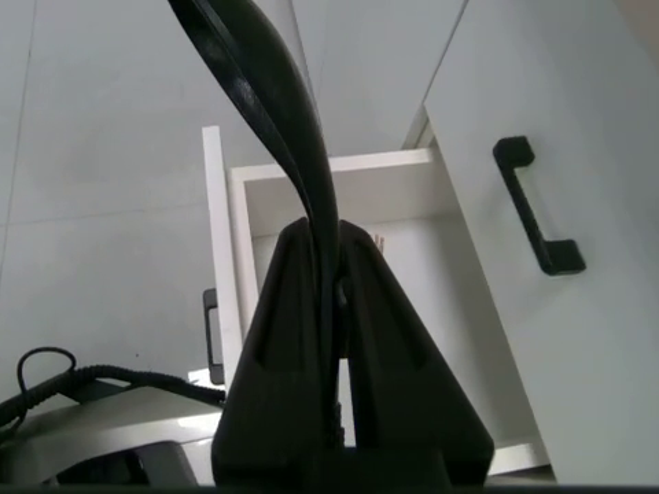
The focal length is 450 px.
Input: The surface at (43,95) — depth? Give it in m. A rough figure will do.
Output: 1.09 metres.
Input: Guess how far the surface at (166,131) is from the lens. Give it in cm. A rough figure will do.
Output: 106 centimetres.
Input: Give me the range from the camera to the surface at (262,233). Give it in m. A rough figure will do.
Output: 0.58 metres.
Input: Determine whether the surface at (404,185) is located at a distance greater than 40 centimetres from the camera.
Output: Yes.
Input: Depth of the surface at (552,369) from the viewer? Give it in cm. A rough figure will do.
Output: 33 centimetres.
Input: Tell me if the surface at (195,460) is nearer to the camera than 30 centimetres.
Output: No.
